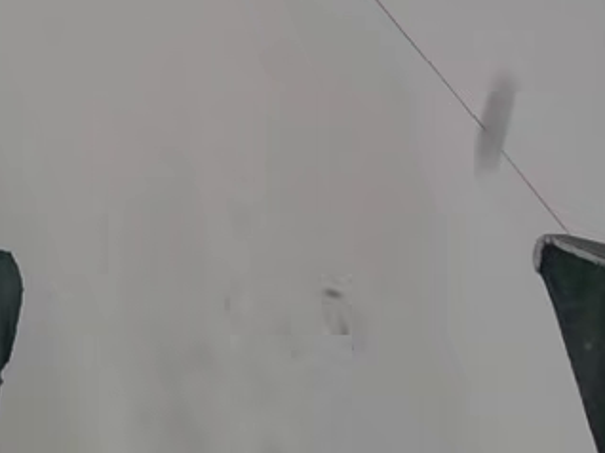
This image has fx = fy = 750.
### Who's closer to the camera, pixel <105, 185> or pixel <434, 147>?
pixel <105, 185>

### Depth estimate for pixel <97, 195>, please.
0.205 metres

### the depth at pixel <175, 208>?
0.219 metres

### Estimate, in the real 3D scene, the distance from pixel <434, 147> to pixel <175, 208>.
0.121 metres

### Looking at this photo, what's the depth of pixel <255, 311>?
0.226 metres

### Check whether the distance from the camera to pixel <109, 286> exceeds 0.46 metres.
no

### what's the real distance pixel <255, 311> to pixel <109, 286>
0.047 metres

### Need depth of pixel <221, 413> from the camera.
0.209 metres

